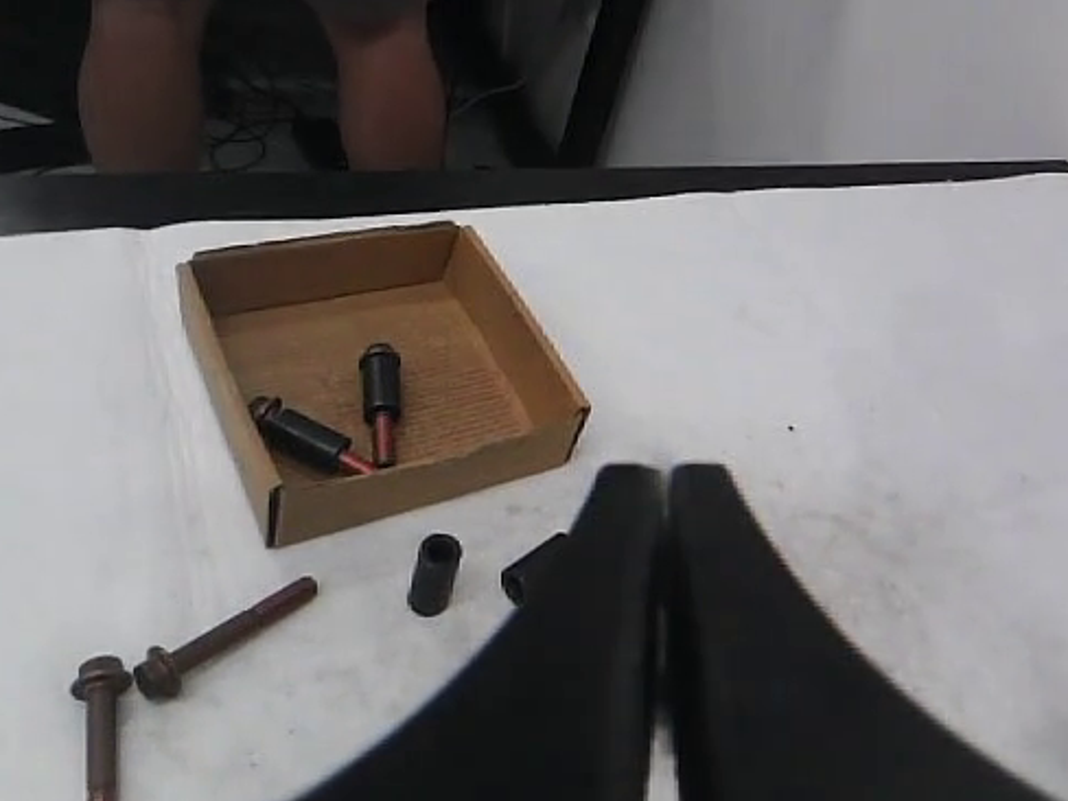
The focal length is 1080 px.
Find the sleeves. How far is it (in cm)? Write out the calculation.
Location: (434, 574)
Edges: (423, 615), (445, 534)
Size in the image = sqrt((445 - 423)^2 + (615 - 534)^2) = 84 px
Real size: about 3.5 cm
Depth = focal length * real size / size in the image = 1080 * 3.5 / 84 = 45.0 cm
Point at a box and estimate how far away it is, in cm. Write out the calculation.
Location: (519, 346)
Edges: (215, 408), (532, 315)
Size in the image = sqrt((532 - 215)^2 + (408 - 315)^2) = 330 px
Real size: about 15.8 cm
Depth = focal length * real size / size in the image = 1080 * 15.8 / 330 = 51.7 cm
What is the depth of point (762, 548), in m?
0.10
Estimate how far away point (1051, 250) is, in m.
0.86
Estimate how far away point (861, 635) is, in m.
0.51
